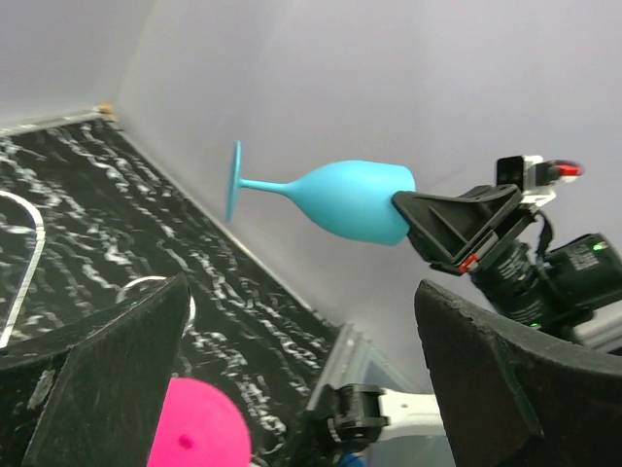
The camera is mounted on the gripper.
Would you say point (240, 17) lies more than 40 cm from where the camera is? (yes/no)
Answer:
yes
